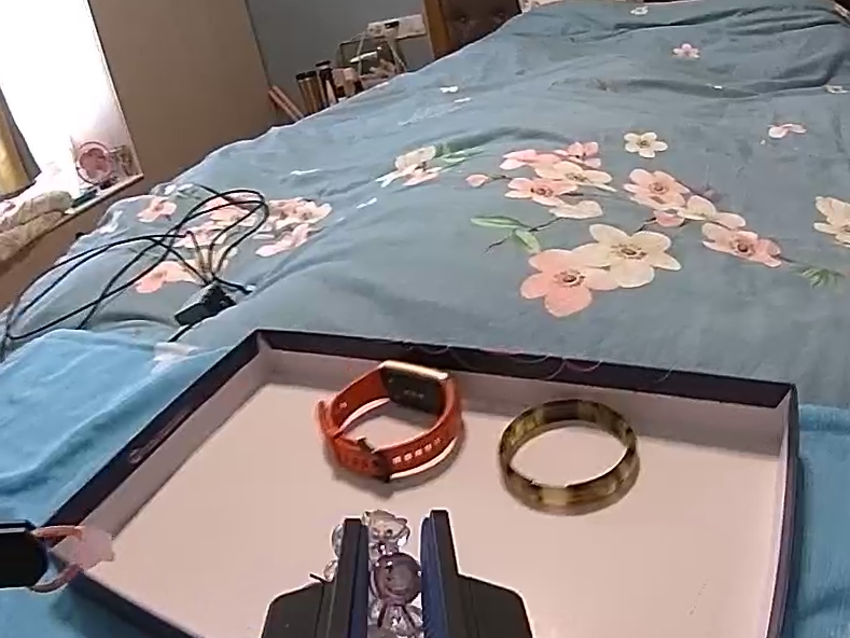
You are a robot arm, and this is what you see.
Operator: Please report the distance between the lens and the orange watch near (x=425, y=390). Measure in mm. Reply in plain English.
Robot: The orange watch near (x=425, y=390) sits about 325 millimeters away.
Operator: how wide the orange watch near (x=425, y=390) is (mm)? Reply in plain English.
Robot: My estimate is 66 millimeters.
